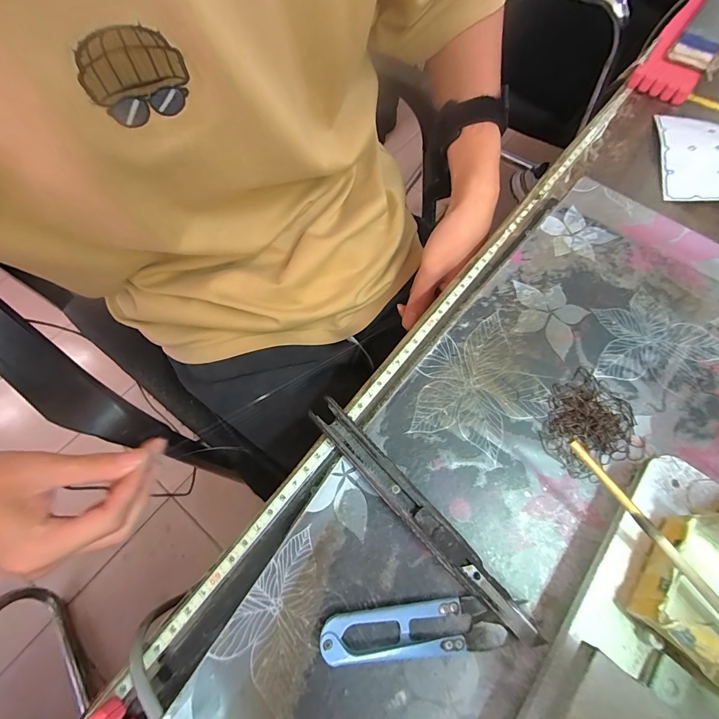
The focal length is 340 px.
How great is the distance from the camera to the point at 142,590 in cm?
73.9

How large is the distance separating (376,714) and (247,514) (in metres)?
0.718

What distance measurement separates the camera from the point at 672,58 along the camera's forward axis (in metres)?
0.360

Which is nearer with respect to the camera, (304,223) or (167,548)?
(304,223)

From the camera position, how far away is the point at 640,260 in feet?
0.879

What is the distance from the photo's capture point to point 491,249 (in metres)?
0.273

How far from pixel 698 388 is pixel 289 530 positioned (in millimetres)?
275

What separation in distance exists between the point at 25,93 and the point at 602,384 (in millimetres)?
345

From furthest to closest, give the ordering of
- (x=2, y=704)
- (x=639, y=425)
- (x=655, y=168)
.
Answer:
(x=2, y=704)
(x=655, y=168)
(x=639, y=425)

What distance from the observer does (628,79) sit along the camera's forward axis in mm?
366

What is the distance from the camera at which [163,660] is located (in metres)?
0.171

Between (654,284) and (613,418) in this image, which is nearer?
(613,418)

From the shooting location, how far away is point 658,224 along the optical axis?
279 mm

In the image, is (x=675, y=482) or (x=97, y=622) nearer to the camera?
(x=675, y=482)

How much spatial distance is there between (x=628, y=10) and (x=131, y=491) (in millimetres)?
915

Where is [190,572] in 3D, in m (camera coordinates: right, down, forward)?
(-0.369, 0.466, 0.754)

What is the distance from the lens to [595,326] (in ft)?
0.802

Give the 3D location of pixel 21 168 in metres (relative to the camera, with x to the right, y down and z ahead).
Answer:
(-0.181, -0.102, 0.185)

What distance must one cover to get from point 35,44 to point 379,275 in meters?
0.272

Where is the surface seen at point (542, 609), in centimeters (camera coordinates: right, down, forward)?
(9.4, 12.8, 17.7)

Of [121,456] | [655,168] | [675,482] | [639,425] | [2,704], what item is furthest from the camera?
[2,704]

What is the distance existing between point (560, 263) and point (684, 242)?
10.2 centimetres

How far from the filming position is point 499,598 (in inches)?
6.75
